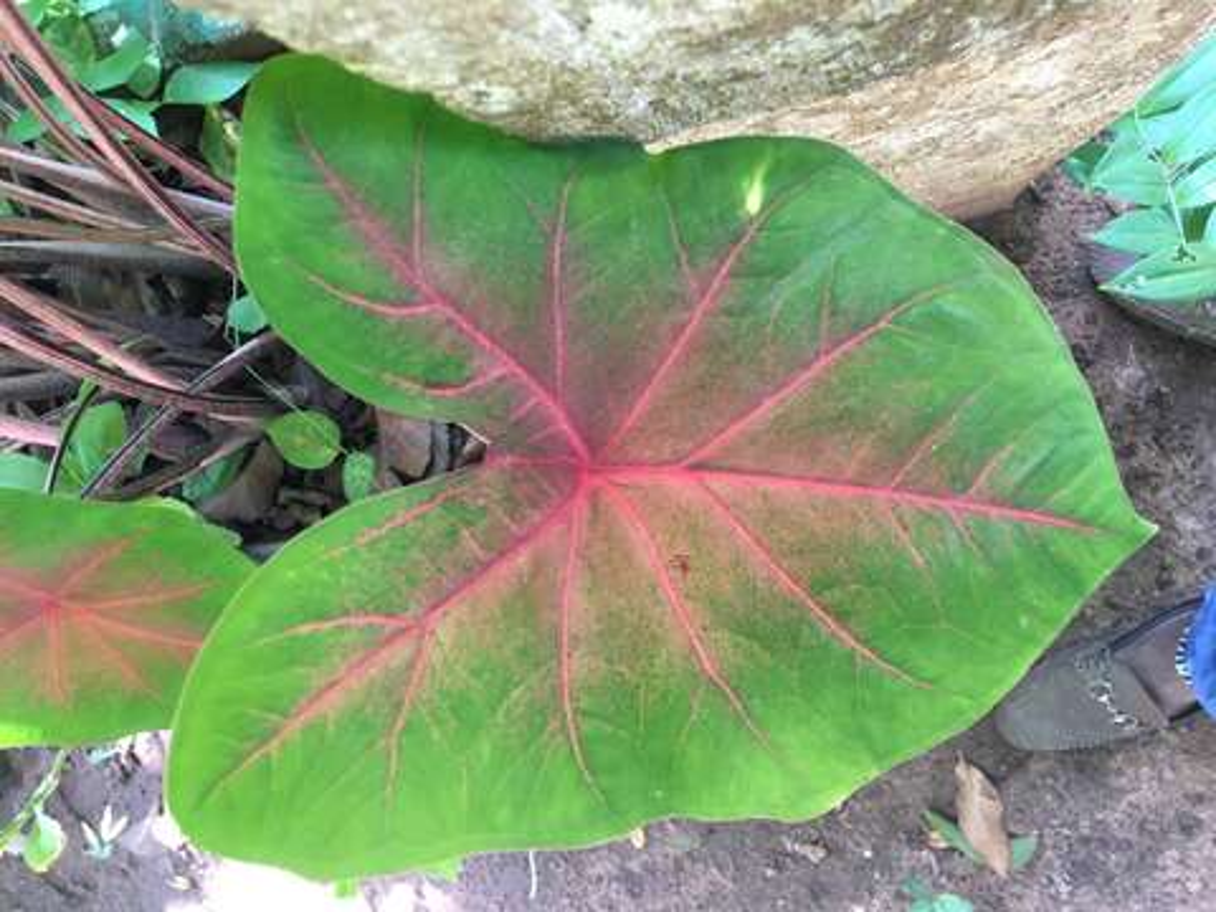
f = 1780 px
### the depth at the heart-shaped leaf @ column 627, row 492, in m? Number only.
0.719

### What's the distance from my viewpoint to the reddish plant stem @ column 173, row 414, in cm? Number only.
95.2

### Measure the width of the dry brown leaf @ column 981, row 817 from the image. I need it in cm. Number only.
3.0

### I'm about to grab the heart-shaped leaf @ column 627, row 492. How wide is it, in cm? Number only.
35.2

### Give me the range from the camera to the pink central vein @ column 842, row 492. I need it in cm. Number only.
69.6

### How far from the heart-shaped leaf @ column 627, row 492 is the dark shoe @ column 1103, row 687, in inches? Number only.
18.9

